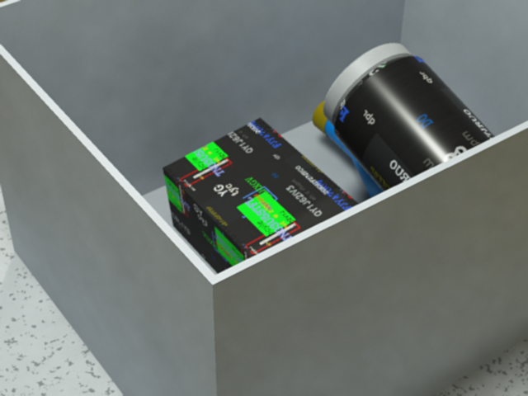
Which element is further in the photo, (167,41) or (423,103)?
(167,41)

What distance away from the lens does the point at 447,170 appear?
23.73 inches

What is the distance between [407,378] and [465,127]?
0.18m

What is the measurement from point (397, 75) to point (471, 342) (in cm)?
19.4

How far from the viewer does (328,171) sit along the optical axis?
3.059 ft

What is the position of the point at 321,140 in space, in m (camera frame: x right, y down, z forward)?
(0.051, -0.051, 0.964)

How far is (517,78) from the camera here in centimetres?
88.3

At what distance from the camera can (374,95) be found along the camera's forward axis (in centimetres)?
76.1

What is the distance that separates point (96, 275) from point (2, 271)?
0.18 meters

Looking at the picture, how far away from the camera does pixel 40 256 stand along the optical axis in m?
0.80

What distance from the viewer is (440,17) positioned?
93.5 centimetres

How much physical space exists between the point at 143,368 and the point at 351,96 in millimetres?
242

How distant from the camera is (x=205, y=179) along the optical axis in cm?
82.1

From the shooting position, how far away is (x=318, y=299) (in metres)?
0.60

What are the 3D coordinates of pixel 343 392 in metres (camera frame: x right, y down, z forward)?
(0.050, 0.122, 0.677)

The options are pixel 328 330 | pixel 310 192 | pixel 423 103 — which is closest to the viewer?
pixel 328 330

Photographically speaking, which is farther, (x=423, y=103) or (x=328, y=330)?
(x=423, y=103)

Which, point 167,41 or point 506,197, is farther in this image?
point 167,41

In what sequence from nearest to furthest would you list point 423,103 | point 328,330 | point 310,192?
point 328,330 → point 423,103 → point 310,192

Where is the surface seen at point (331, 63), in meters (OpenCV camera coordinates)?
(0.060, -0.119, 0.955)

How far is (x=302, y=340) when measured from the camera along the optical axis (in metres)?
0.61

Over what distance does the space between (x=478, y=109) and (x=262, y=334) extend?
1.407ft

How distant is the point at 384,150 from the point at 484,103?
0.690ft
